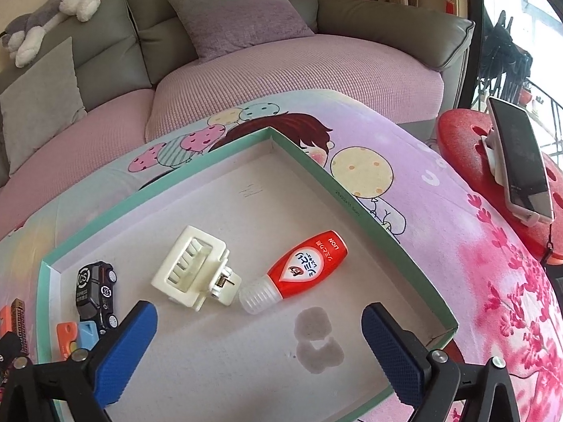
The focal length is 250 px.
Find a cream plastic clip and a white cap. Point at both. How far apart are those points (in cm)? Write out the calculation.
Cream plastic clip: at (193, 272), depth ≈ 15.7 cm
White cap: at (260, 294), depth ≈ 14.6 cm
Offset across the image ≈ 4.5 cm
Depth offset = 15.7 - 14.6 = 1.1 cm
Distance = √(offset across the image² + depth offset²) = √(4.5² + 1.1²) = 4.6 cm
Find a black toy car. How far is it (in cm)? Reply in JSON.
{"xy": [95, 278], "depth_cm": 17.0}
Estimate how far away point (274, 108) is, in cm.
31.1
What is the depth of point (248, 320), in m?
0.155
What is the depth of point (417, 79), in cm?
44.6
